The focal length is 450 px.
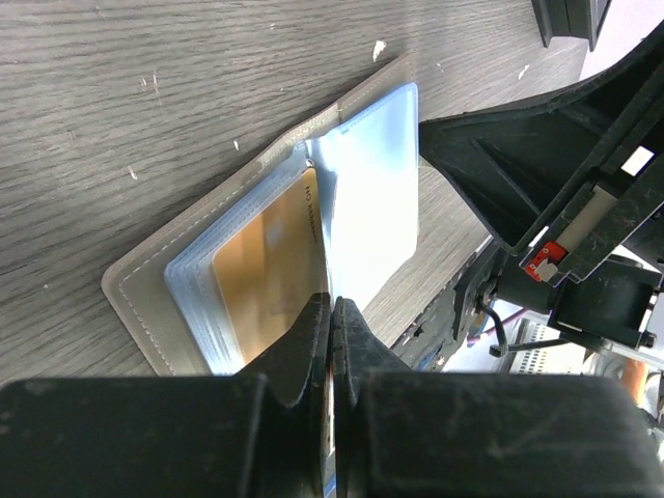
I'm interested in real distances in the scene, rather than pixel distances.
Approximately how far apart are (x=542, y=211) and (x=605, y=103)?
48 millimetres

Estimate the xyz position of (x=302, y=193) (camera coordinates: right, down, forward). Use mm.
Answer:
(-10, -19, 156)

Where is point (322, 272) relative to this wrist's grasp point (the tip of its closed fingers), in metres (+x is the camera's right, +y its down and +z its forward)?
(-0.002, -0.009, 0.031)

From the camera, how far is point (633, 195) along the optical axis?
14.3cm

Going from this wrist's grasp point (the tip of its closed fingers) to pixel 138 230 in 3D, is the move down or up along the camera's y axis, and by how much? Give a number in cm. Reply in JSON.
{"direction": "up", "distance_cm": 2.4}

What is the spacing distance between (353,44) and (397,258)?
113 millimetres

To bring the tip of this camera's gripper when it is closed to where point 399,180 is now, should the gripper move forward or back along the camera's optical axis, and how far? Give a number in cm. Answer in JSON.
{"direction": "forward", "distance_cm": 6.3}

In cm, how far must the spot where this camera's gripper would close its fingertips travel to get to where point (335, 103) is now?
7.5

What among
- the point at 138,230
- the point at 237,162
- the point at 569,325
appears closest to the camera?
the point at 138,230

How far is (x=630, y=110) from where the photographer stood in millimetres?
143

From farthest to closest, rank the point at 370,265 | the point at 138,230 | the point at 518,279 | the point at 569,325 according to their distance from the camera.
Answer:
the point at 518,279 > the point at 569,325 > the point at 370,265 > the point at 138,230

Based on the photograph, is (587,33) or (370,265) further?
(587,33)

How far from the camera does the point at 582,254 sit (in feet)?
0.537

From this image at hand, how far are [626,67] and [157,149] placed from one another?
148 millimetres

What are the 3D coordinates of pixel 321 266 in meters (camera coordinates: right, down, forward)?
(-0.004, 0.007, 0.179)

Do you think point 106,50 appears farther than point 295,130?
No

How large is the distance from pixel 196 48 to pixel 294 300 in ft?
0.298

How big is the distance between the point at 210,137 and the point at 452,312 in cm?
32.3

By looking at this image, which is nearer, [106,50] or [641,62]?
[106,50]

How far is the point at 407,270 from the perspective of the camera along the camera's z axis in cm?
28.7

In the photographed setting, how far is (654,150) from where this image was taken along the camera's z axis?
0.150m

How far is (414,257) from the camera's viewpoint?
0.948 ft

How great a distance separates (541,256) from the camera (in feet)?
0.584

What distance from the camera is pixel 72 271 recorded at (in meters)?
0.107

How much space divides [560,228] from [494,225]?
1.45 inches

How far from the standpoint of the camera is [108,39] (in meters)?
0.098

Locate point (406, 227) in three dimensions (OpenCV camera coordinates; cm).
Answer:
(3.9, -1.1, 23.4)
